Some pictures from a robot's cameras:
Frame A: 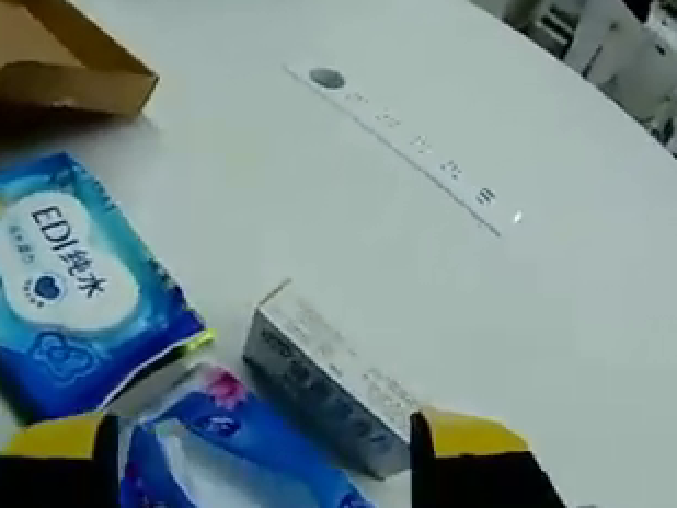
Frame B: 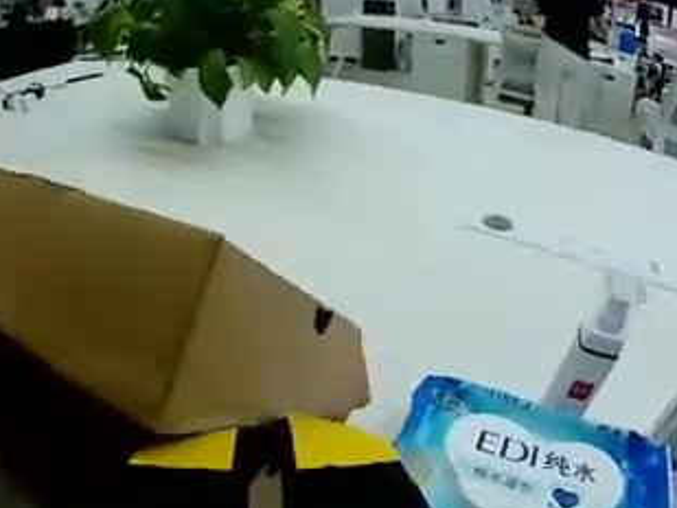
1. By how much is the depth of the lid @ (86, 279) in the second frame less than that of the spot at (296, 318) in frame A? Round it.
15cm.
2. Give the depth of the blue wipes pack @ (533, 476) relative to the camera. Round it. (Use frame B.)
About 21cm.
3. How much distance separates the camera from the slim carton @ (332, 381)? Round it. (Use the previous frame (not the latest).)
About 22cm.
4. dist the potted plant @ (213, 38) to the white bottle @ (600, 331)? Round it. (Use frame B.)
About 57cm.
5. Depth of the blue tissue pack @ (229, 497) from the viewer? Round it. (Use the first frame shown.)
About 17cm.
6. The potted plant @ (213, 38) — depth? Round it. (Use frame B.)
About 57cm.
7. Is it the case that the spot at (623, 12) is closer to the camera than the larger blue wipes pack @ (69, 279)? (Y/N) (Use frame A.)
N.
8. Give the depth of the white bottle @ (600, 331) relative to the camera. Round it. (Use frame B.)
About 23cm.
